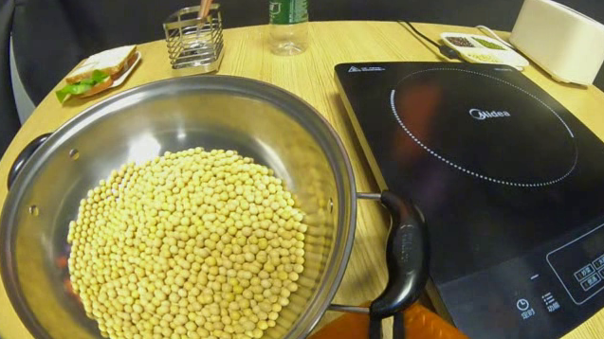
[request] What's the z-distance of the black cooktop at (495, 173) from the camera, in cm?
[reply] 19.7
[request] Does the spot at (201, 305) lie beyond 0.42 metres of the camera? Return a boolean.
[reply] false
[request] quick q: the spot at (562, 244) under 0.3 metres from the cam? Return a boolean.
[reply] true
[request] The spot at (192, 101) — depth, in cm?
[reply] 26.8
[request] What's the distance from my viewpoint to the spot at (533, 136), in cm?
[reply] 22.4
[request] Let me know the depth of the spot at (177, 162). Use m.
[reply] 0.270
